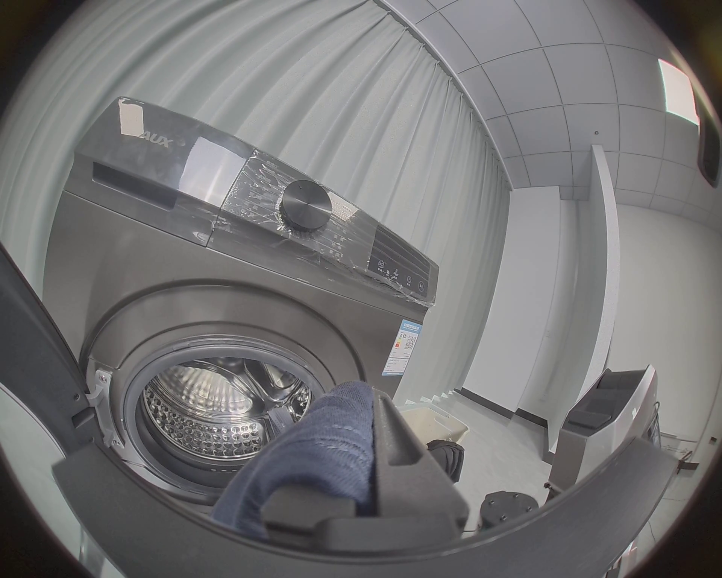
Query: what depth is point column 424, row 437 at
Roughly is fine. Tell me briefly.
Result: 0.8 m.
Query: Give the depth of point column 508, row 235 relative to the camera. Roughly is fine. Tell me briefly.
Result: About 2.1 m from the camera.
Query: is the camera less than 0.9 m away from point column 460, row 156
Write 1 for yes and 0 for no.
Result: 0
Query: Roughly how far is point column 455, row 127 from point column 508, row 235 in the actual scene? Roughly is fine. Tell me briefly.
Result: Estimated: 1.6 m.
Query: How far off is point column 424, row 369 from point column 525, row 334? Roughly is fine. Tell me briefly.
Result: ~1.3 m
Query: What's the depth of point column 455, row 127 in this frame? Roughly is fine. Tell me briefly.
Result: 1.3 m from the camera.
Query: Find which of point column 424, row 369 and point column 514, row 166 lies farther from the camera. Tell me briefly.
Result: Point column 514, row 166 is the more distant one.
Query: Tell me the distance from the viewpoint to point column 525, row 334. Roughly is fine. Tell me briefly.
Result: Approximately 1.7 m.
